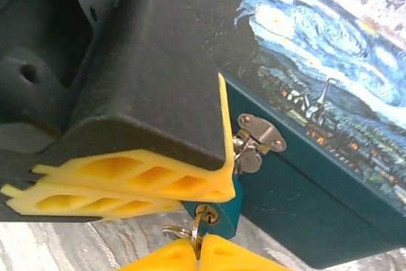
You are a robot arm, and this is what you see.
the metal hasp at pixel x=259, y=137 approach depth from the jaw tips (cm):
4
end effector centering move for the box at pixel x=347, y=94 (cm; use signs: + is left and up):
(-7, +3)
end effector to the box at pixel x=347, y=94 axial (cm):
7
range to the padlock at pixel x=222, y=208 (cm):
11
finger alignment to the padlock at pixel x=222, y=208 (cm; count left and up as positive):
(-1, +0)
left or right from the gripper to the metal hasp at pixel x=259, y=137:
right
